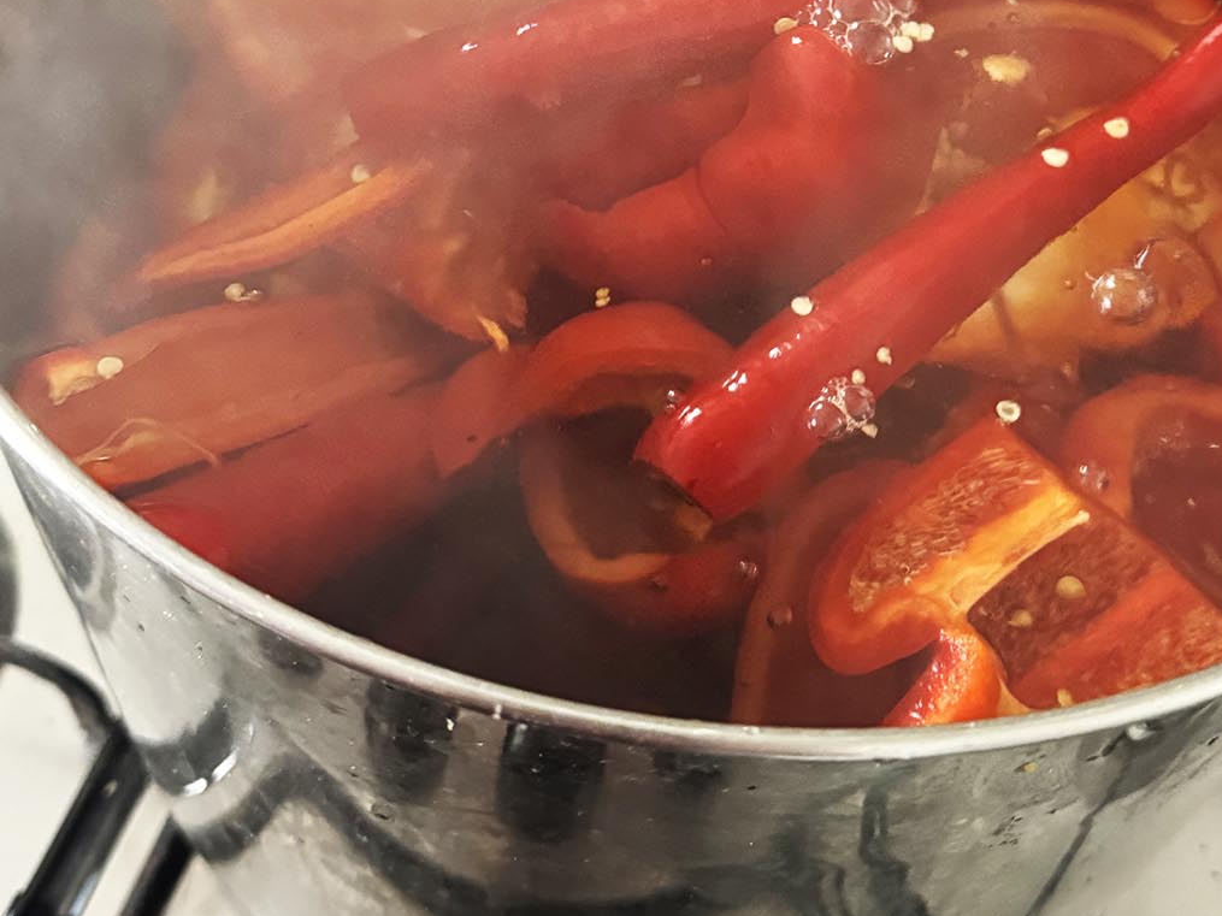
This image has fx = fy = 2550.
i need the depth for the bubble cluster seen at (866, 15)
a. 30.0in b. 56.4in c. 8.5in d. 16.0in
d.
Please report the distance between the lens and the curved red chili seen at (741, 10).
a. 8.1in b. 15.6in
b.
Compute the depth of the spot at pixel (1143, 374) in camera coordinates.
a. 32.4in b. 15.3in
b.
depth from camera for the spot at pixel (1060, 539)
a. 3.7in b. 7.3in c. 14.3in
c.
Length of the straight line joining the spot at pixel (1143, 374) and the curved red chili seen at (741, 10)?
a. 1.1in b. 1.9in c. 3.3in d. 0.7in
c.
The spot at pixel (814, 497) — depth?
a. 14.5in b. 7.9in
a.
